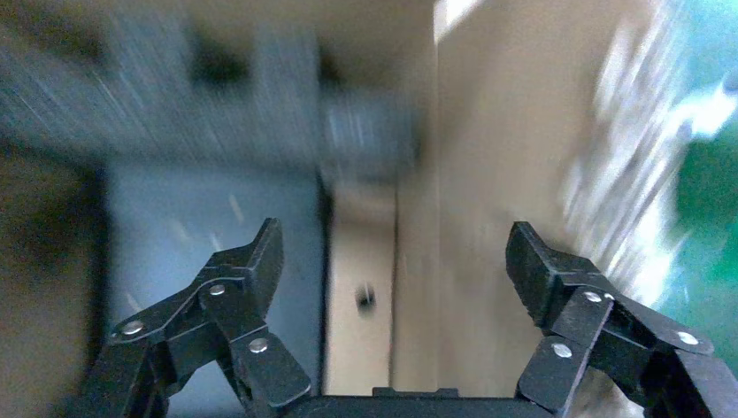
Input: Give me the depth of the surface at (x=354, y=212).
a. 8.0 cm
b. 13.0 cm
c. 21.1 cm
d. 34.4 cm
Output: d. 34.4 cm
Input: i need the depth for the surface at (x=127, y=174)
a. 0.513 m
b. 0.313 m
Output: b. 0.313 m
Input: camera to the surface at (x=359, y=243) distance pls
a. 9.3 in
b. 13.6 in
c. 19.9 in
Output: b. 13.6 in
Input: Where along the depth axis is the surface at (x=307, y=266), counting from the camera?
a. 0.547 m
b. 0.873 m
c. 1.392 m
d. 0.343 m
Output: d. 0.343 m
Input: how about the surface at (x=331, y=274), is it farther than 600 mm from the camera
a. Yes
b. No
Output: b. No
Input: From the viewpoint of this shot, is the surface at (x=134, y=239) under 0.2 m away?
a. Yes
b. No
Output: b. No
